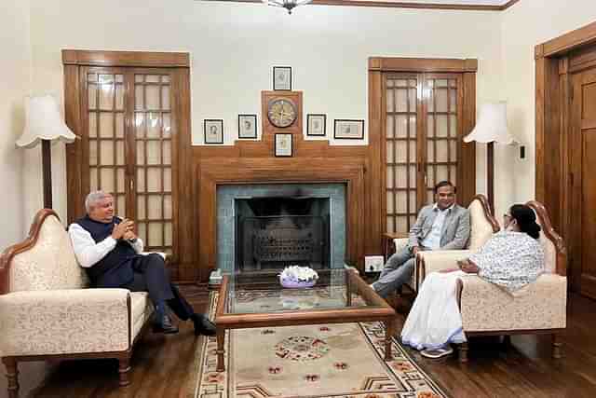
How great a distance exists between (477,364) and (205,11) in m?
4.22

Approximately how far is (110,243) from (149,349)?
77cm

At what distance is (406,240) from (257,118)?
202 cm

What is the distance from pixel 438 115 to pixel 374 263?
181 centimetres

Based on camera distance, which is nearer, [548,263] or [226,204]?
[548,263]

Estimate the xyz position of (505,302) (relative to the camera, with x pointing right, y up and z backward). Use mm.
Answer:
(1276, -637, -3018)

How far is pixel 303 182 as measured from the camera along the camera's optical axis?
527 centimetres

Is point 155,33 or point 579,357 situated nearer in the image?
point 579,357

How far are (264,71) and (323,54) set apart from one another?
0.67 m

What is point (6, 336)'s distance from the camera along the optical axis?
8.63 ft

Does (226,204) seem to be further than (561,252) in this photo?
Yes

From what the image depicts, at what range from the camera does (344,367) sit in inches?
115

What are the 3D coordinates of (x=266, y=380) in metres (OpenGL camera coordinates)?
(-0.18, -1.02, -2.75)

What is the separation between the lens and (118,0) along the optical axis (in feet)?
16.5

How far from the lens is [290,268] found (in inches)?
146

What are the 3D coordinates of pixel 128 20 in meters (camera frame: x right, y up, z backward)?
(-1.75, 1.85, -5.07)

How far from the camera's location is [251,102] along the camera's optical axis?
525 centimetres

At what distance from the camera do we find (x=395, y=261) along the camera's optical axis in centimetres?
439

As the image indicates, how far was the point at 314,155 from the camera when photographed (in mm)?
5324

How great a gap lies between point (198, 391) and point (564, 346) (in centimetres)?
241

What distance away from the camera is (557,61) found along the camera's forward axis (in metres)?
4.72
